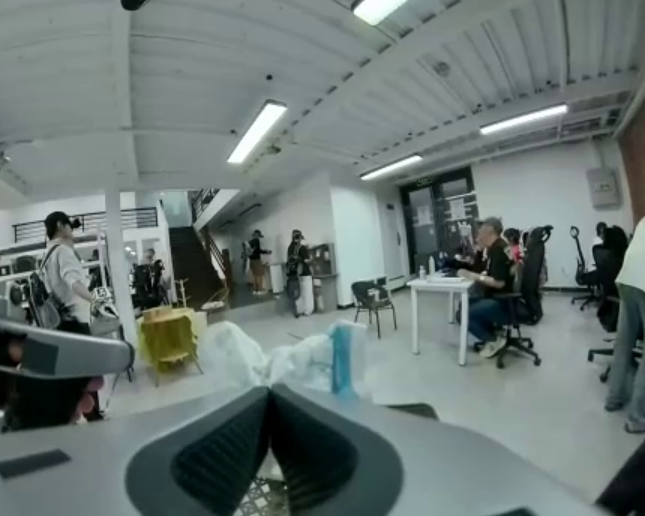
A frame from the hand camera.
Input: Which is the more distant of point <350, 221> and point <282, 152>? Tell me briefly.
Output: Point <350, 221>, by depth.
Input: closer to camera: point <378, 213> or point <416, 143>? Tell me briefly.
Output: That's point <416, 143>.
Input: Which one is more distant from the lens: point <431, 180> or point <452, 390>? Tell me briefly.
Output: Point <431, 180> sits farther back.
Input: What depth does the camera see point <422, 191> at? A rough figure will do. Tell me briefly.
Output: 5.5 m from the camera.
